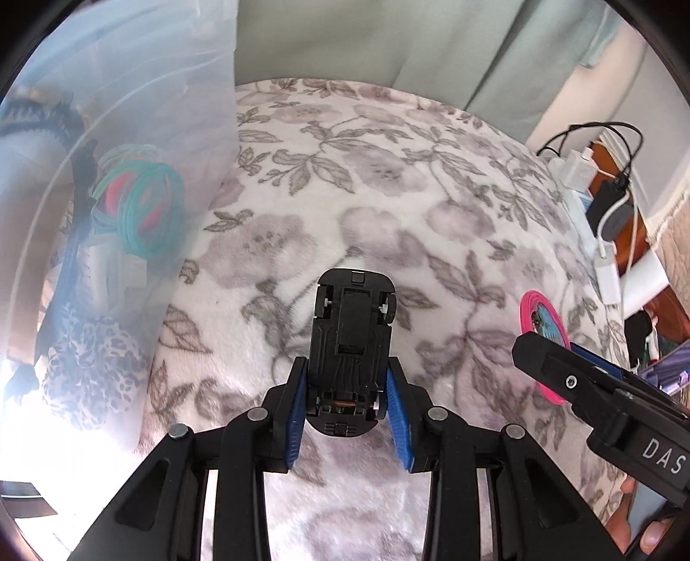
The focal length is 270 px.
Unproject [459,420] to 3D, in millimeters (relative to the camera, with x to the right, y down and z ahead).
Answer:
(37, 40, 72)

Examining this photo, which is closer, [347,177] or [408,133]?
[347,177]

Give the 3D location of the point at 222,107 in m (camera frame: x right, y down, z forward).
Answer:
(-0.086, -0.134, 0.138)

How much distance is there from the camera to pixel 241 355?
5.17 inches

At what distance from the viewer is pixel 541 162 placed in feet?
0.936

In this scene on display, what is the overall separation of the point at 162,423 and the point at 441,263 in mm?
200

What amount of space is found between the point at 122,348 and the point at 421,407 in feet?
0.455

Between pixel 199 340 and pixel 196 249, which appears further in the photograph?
pixel 196 249

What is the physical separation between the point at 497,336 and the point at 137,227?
216mm

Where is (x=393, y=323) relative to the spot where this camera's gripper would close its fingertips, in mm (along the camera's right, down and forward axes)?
(29, -19, 17)

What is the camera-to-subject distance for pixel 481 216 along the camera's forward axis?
0.645 ft

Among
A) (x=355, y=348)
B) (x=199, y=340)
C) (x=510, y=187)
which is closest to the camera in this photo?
(x=355, y=348)

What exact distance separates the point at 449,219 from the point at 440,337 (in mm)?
98

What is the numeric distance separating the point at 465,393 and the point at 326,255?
0.388 feet

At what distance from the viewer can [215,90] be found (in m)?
0.117

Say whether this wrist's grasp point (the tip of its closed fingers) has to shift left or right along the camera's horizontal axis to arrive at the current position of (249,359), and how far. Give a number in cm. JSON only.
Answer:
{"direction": "left", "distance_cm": 4.9}

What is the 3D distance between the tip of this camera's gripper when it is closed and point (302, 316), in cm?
3.5

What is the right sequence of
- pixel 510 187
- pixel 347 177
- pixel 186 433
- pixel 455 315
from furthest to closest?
pixel 510 187
pixel 347 177
pixel 455 315
pixel 186 433

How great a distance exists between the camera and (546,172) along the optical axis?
10.73 inches

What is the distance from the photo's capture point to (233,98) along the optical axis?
0.147 m

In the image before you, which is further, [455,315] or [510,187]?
[510,187]

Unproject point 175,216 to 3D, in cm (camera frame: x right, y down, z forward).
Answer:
(-10.3, -4.9, 13.3)

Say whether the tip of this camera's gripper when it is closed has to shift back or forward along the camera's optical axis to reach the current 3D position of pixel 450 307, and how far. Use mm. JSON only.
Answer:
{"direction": "forward", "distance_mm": 26}

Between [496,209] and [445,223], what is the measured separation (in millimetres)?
69

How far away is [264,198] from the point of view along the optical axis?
179 mm

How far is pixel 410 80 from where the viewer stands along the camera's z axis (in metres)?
0.250

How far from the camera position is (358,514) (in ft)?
0.331
